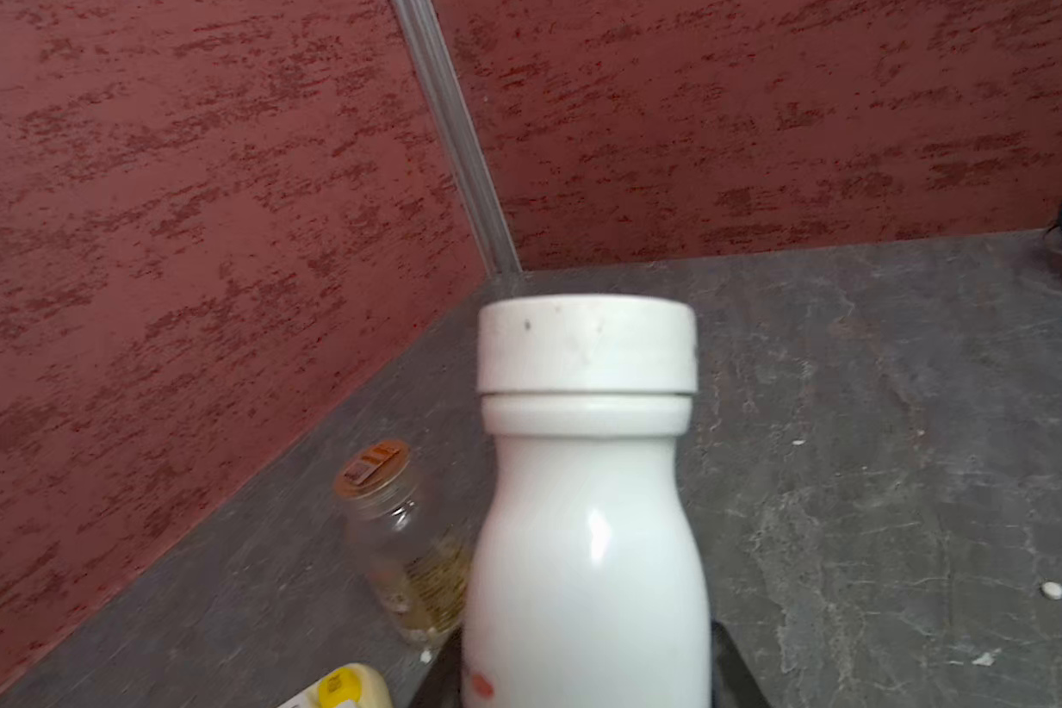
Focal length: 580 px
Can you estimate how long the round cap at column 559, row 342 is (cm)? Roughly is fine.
3 cm.
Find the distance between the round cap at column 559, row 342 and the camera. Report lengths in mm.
72 mm.
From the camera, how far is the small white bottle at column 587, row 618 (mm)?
67 mm.
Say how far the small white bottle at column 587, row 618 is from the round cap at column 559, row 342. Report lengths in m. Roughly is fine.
0.03 m.
